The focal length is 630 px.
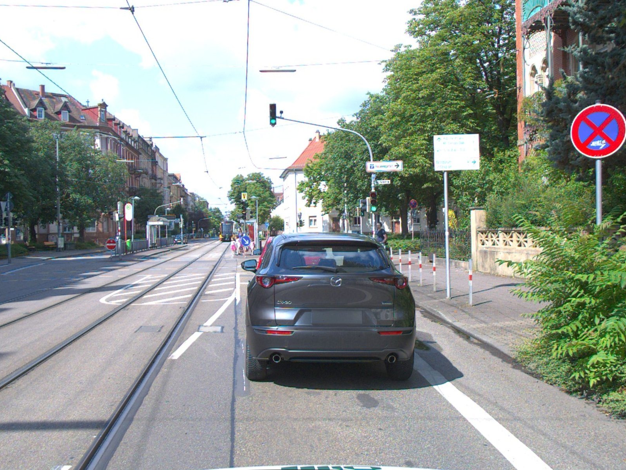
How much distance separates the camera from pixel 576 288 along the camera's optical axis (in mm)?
6755

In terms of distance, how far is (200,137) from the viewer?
2882 centimetres

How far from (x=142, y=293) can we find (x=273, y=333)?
11.3 m

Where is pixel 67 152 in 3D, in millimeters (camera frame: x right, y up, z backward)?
(-25352, 8084, -64564)

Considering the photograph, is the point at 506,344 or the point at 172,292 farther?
the point at 172,292

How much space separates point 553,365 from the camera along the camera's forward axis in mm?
7088

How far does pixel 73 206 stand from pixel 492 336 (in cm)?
5944

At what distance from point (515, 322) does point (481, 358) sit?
3140 millimetres

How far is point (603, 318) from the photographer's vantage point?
627 cm

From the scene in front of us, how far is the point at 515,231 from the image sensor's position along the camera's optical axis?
18.2 meters

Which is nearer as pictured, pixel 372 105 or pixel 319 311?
pixel 319 311

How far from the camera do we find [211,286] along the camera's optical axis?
59.2 feet

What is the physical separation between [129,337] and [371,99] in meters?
46.1

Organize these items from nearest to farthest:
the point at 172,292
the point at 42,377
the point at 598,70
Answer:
the point at 42,377
the point at 598,70
the point at 172,292

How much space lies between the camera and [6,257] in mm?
43645

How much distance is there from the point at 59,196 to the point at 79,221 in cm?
1433

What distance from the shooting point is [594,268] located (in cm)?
657

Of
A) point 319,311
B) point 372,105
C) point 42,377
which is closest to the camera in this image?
point 319,311

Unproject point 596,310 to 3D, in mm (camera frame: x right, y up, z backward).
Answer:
(2829, -720, -6381)

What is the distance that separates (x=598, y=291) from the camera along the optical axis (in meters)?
6.62

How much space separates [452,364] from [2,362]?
551 centimetres

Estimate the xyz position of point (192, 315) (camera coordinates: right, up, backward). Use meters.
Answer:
(-2.26, -1.43, -11.82)

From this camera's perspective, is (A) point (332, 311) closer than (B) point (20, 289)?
Yes
